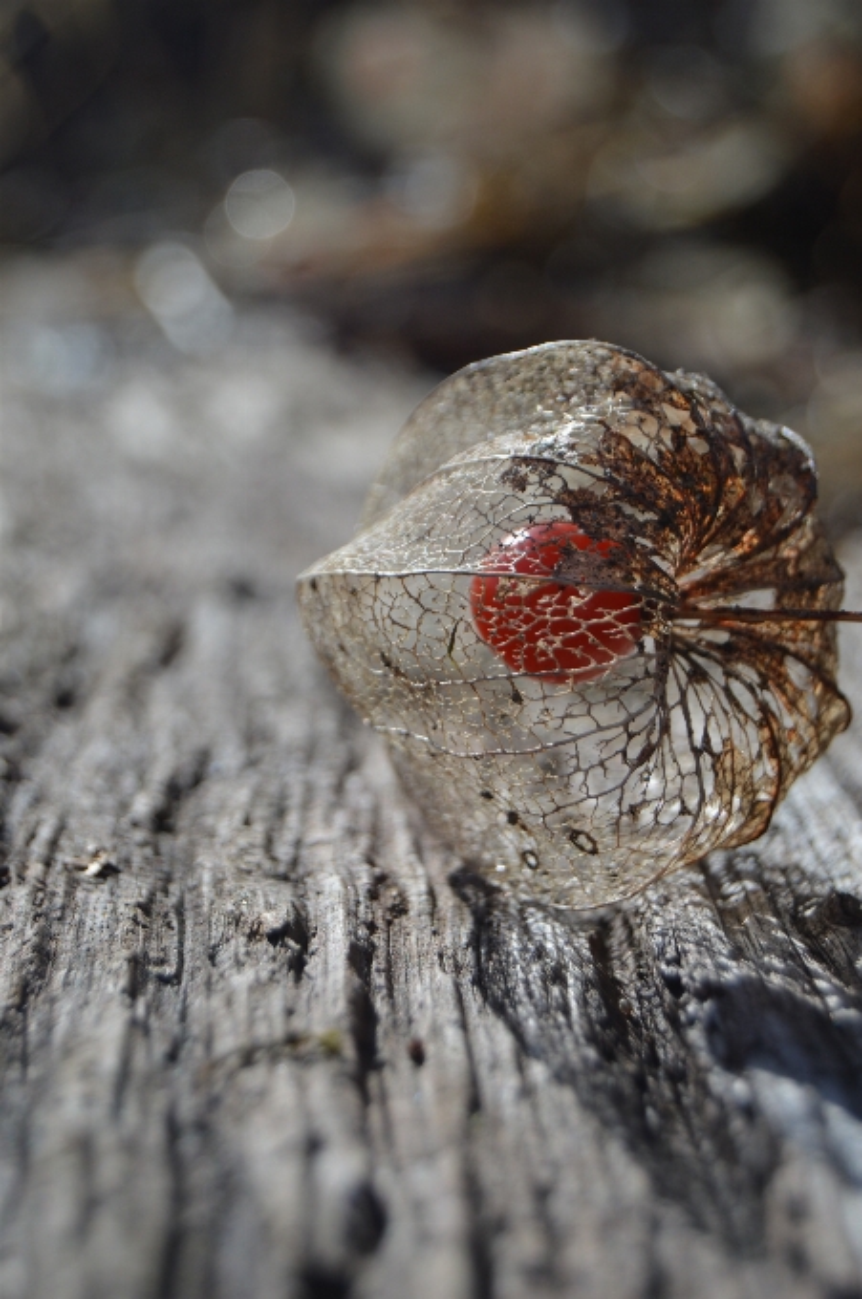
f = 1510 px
Would a ruler show the dried physalis husk as wider than 2 cm? Yes or no?
yes
Teleop here, how wide is the orange-red fruit so I can set the jaws? Reply in plain English.
The orange-red fruit is approximately 1.2 cm in width.
How far does the dried physalis husk lie from the point of view of this shot? Reply in plain English.
The estimated depth of the dried physalis husk from the camera is 10.9 cm.
How far do you reckon the orange-red fruit at column 551, row 608 is from the dried physalis husk at column 589, row 617? Reply in plain English.
The distance separating the orange-red fruit at column 551, row 608 and the dried physalis husk at column 589, row 617 is roughly 0.3 cm.
